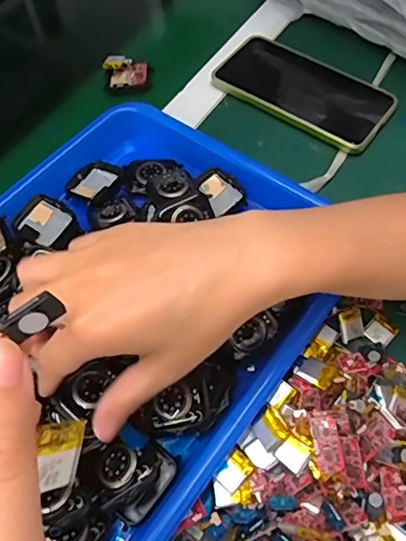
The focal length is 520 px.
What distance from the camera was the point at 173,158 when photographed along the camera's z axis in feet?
1.40

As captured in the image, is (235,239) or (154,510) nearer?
(235,239)

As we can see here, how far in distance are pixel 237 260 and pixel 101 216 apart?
172mm

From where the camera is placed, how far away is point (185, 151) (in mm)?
420

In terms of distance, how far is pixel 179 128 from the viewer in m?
0.42

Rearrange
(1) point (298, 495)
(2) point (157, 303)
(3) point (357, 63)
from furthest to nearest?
(3) point (357, 63) > (1) point (298, 495) > (2) point (157, 303)

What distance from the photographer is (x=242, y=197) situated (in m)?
0.40

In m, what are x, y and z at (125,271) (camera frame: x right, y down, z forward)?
(-0.037, 0.000, 0.246)

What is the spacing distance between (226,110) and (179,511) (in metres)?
0.33

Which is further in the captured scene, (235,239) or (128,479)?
(128,479)

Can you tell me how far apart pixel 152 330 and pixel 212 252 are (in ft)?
0.15

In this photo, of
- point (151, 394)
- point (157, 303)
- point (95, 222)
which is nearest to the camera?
point (157, 303)

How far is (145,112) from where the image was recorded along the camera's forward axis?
425 millimetres

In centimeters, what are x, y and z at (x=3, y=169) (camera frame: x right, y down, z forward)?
(-73.2, -37.1, 187.6)

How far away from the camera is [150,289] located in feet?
0.79

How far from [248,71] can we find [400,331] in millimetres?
380

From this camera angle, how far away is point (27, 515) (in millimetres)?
108

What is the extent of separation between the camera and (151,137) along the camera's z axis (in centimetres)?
43.2

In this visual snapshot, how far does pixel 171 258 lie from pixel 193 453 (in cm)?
13.5

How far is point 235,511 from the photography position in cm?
29.9

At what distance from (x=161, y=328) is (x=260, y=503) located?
13.4 centimetres

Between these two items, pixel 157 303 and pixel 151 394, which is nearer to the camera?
pixel 157 303

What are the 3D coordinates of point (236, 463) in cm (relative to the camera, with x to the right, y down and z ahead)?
(1.9, 11.2, 30.5)
